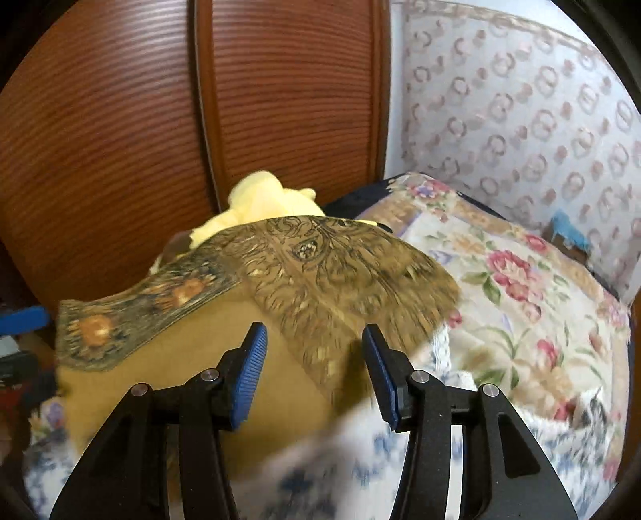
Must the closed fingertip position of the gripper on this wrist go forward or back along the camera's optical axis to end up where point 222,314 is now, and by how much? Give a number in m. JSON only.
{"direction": "forward", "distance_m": 0.029}

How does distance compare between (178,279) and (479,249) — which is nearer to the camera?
(178,279)

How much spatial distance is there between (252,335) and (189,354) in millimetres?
65

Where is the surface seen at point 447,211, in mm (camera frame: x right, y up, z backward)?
(555, 226, -906)

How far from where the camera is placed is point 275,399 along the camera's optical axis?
0.112m

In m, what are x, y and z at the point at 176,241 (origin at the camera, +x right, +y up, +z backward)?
(-0.240, 0.041, -0.383)

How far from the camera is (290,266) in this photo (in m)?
0.181

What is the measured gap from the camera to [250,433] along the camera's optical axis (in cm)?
10.0

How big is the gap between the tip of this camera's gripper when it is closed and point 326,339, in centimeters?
0.9

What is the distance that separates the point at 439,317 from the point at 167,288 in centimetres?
20.8

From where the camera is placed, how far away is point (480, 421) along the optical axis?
5.3 centimetres

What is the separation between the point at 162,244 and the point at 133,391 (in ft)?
2.205

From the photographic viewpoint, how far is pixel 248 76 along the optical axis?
49.4 cm

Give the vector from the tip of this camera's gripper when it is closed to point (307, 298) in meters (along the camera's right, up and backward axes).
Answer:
(-0.005, 0.015, -0.030)

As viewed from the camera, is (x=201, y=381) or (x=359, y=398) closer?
(x=201, y=381)

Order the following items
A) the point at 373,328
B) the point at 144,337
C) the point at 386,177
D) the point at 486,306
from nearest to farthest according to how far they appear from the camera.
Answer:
1. the point at 373,328
2. the point at 144,337
3. the point at 486,306
4. the point at 386,177

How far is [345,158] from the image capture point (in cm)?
89.0

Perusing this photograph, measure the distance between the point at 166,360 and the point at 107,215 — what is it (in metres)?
0.568

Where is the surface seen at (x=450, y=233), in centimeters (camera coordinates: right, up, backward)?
(50.3, 11.8, -80.4)

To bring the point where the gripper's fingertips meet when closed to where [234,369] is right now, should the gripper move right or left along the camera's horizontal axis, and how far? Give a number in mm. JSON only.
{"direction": "left", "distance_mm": 31}

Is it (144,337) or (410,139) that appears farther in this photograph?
(410,139)

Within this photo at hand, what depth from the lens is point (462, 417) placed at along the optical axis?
61 mm

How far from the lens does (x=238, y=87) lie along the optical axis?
497 millimetres

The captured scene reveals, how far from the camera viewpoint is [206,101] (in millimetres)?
465

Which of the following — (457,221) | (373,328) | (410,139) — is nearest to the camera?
(373,328)

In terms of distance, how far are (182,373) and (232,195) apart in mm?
396

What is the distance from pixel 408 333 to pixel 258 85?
692 mm
